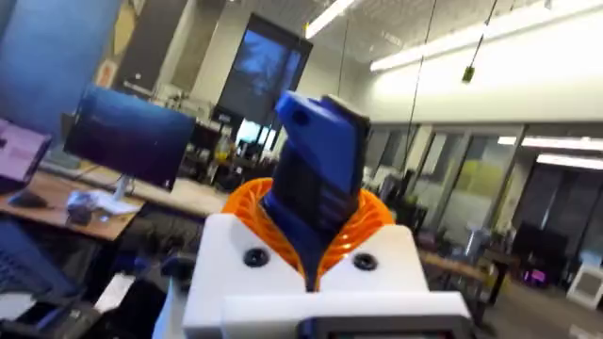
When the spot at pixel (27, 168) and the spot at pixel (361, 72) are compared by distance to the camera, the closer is the spot at pixel (27, 168).
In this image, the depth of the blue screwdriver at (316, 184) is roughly 0.15 meters.
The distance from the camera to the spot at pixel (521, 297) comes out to 5.74 meters.
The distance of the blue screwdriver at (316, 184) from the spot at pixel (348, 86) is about 7.94 meters.
